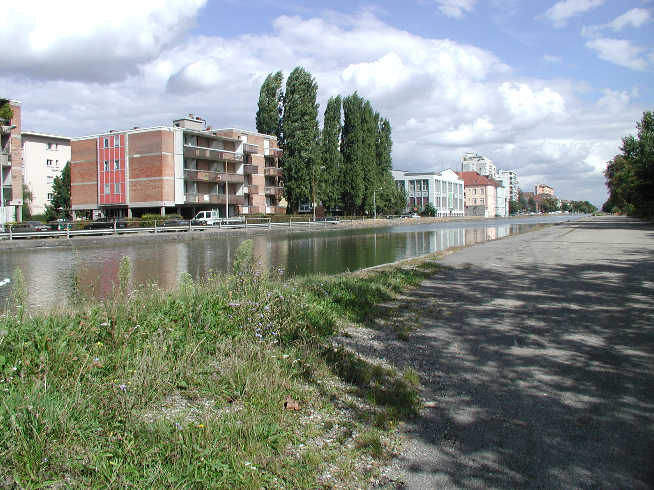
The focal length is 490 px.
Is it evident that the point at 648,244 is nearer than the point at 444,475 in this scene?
No

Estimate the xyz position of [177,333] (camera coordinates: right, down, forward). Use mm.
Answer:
(-1579, 933, 5180)

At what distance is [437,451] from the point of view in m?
3.49

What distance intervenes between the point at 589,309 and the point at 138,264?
57.4 ft

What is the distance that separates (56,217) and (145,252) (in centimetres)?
5870

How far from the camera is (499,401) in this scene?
425cm

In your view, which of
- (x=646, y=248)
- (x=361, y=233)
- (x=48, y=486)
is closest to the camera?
(x=48, y=486)

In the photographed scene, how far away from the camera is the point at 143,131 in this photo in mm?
58500

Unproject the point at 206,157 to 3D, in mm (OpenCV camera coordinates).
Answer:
(-15363, -11160, 62844)

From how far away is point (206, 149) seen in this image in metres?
62.5

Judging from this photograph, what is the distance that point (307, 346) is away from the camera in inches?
220

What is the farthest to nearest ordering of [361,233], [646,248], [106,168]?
[106,168] > [361,233] > [646,248]

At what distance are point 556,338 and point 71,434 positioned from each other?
5.39 m

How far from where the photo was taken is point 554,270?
12.4 meters

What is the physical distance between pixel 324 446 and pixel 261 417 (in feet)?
1.77

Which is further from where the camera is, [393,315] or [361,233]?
[361,233]

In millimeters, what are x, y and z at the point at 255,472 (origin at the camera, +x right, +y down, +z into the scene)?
(-448, 1421, 3072)

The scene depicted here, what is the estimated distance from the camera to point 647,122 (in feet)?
154

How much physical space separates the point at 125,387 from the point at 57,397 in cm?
45

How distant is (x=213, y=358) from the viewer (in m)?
5.05

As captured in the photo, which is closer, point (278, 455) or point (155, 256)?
point (278, 455)

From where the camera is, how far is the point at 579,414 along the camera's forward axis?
13.1 ft

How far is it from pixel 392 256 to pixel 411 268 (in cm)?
905
